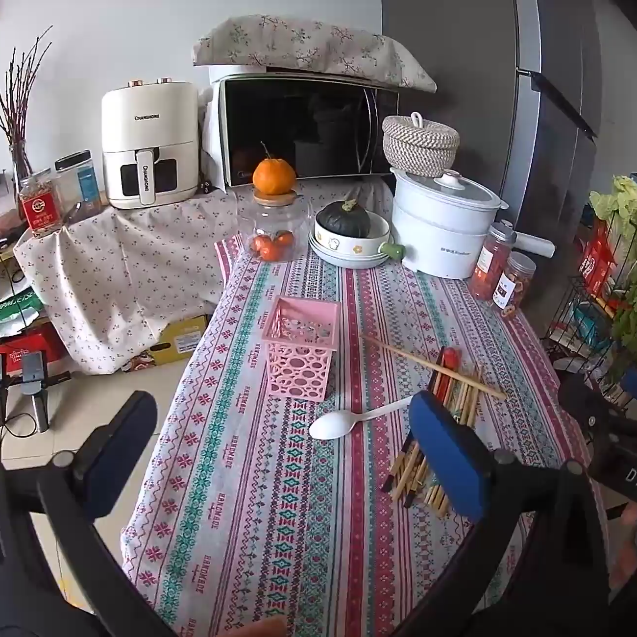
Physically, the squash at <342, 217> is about 101 millimeters in length.
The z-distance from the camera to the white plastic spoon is 306 millimeters.
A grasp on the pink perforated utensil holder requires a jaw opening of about 66 millimeters.
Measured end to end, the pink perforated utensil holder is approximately 118 millimeters.
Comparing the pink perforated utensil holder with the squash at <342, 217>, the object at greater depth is the squash.
